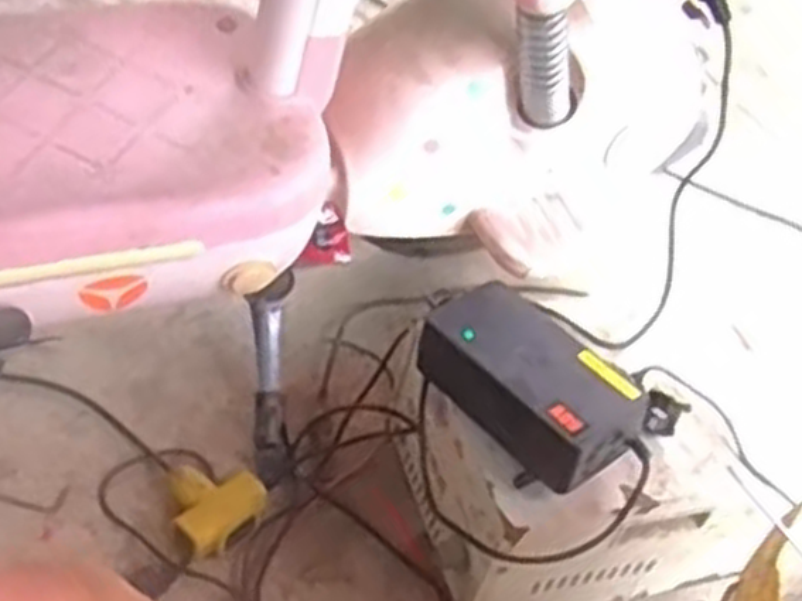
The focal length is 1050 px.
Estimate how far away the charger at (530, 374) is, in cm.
83.3
